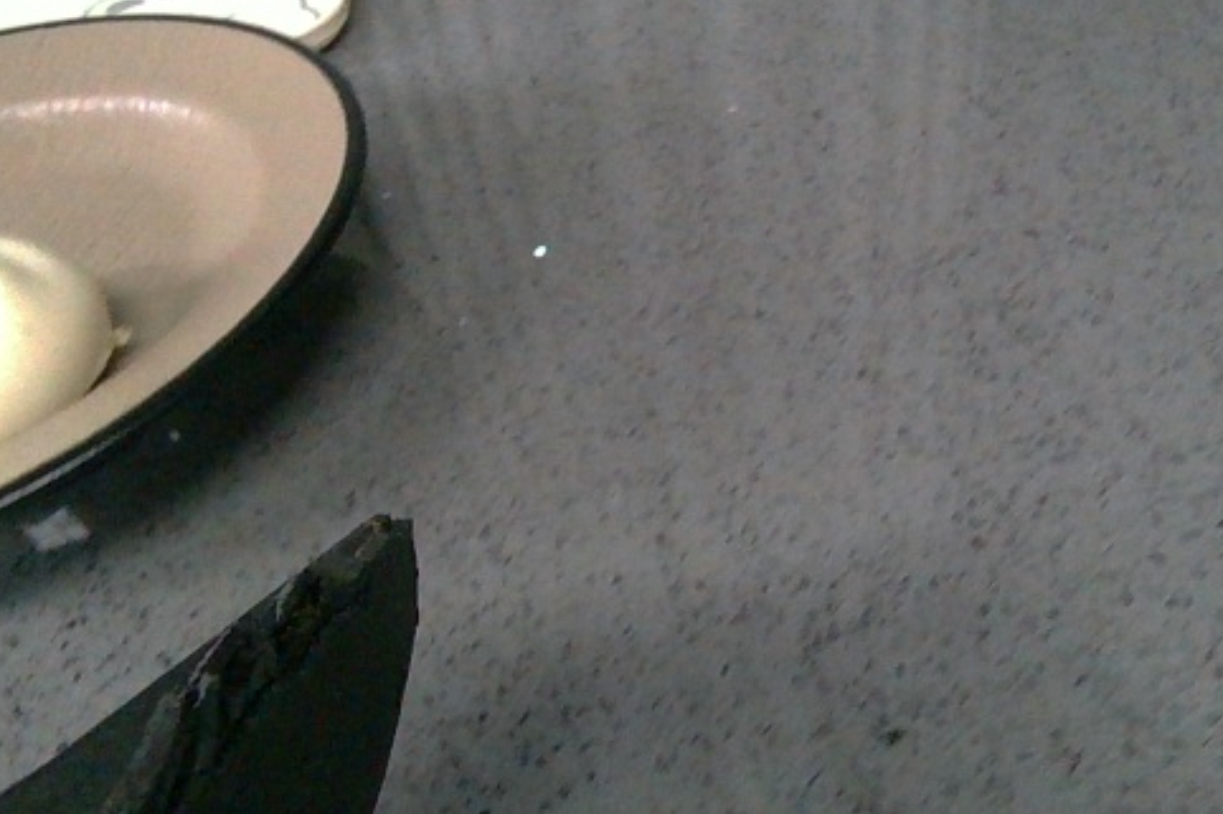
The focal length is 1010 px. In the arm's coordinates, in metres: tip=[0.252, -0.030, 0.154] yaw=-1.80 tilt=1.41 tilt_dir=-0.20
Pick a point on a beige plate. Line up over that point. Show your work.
Beige plate: pixel (287, 133)
Going straight down, the gripper lands: below the picture
Error right in the picture ≈ -0.131 m
Error up in the picture ≈ 0.179 m
Picture right, in the arm's axes = (cos(yaw), sin(yaw)) = (cos(-1.80), sin(-1.80)) = (-0.227, -0.974)
Picture up, in the arm's axes = (-sin(yaw), cos(yaw)) = (0.974, -0.227)
Move = error right × picture right + error up × picture up = -0.131 × (-0.227, -0.974) + 0.179 × (0.974, -0.227) = (0.204, 0.087) m
New position = tip + move = (0.252, -0.030) + (0.204, 0.087) = (0.456, 0.057) m
Length of the move = √(0.204² + 0.087²) = 0.222 m
Already lined up (within 0.02 m)? 0.222 ≥ 0.02, so no
